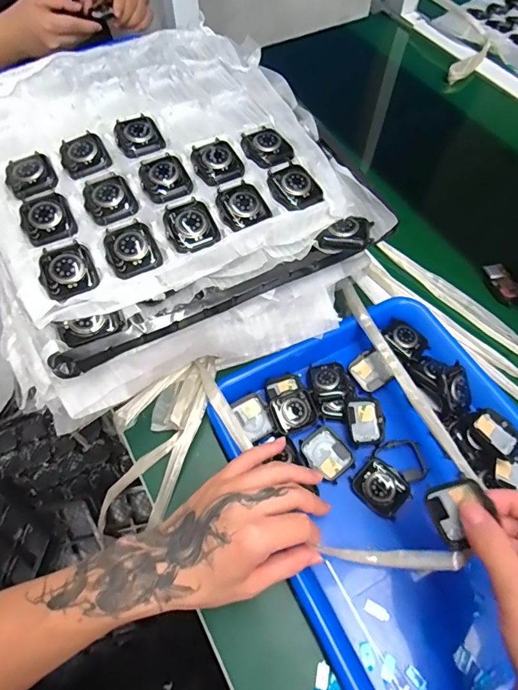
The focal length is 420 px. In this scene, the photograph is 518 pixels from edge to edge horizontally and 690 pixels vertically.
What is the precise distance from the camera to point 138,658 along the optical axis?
1.526 feet

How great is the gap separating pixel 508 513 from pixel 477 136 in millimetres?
1851

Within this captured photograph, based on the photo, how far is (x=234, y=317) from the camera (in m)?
0.359

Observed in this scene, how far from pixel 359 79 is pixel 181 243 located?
2.462 ft

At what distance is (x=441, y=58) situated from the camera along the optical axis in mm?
757

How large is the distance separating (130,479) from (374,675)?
0.249 meters

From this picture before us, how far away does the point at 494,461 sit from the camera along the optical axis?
0.369 metres

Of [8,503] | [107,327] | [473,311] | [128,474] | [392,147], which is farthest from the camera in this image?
[392,147]

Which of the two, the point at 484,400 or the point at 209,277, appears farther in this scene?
the point at 484,400

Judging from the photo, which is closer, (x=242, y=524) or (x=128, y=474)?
(x=242, y=524)

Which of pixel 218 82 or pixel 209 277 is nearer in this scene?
pixel 209 277

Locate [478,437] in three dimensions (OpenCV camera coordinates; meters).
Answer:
(0.196, 0.083, 0.380)

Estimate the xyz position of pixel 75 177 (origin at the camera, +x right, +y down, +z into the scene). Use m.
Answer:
(-0.154, -0.140, 0.355)

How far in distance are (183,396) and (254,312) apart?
104 mm

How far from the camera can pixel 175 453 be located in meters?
0.383

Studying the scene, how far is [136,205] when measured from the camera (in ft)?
1.139

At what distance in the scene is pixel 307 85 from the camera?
0.849 meters

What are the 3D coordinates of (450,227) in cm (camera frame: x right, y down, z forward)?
(89.4, -54.8, 198.1)

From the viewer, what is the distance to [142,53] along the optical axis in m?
0.433

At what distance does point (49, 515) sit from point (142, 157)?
2.190ft

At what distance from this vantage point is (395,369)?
15.31 inches

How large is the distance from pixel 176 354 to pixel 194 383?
56 millimetres

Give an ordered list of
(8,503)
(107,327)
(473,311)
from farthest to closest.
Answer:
(8,503), (473,311), (107,327)
